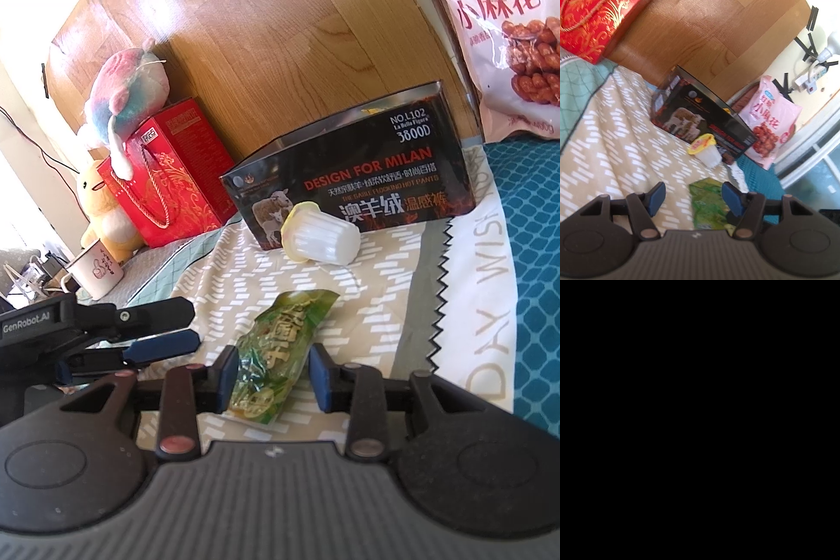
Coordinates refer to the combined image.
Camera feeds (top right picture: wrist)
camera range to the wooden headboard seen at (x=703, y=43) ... 0.350 meters
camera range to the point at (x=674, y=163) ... 0.209 meters
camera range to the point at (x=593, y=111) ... 0.149 meters
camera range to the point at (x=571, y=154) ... 0.106 meters
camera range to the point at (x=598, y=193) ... 0.105 meters
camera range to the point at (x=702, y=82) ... 0.435 meters
